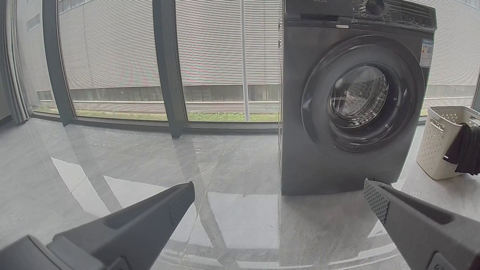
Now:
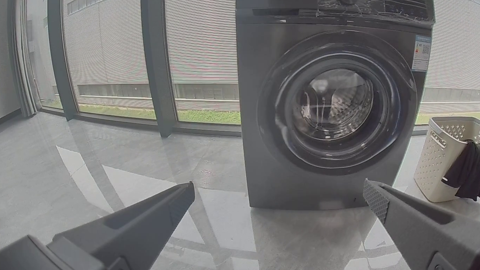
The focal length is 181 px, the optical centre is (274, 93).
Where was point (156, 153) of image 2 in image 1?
[171, 153]
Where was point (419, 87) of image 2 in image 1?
[425, 80]
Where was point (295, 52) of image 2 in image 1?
[335, 52]
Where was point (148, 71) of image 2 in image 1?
[160, 71]
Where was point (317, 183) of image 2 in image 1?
[344, 166]
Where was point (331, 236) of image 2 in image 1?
[358, 213]
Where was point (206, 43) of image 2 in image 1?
[219, 43]
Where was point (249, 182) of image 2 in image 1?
[284, 170]
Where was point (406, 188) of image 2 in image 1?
[410, 172]
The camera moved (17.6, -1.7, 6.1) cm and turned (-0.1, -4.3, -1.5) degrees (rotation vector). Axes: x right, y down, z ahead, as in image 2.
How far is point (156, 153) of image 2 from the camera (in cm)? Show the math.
Same point in image 1: (171, 153)
Lens distortion: too large to triangulate
Depth by eye ≈ 101.2 cm
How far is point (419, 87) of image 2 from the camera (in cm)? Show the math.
Same point in image 1: (425, 80)
Lens distortion: too large to triangulate
Depth by eye ≈ 47.8 cm
